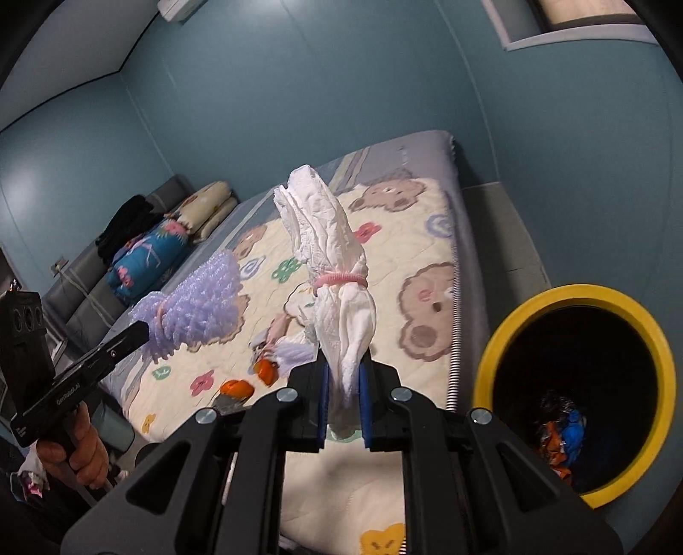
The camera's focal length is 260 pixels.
Prompt: Tell me: the point at (156, 154) or the point at (498, 131), which is nearer the camera?
Response: the point at (498, 131)

Prompt: Tell me: the point at (503, 267) or the point at (160, 130), which is nearer the camera?
Response: the point at (503, 267)

Prompt: Tell me: the point at (273, 186) or the point at (367, 302), which is nearer the camera?
Response: the point at (367, 302)

Prompt: distance from camera to the point at (168, 170) in cm?
Response: roughly 216 centimetres

Prompt: I need the actual distance from the point at (273, 186) to the point at (367, 302), not the on-screen one. Use cm.
Response: roughly 217 centimetres

Prompt: Please give distance of the point at (498, 131) from the point at (168, 170). Use cm.
Response: roughly 293 centimetres

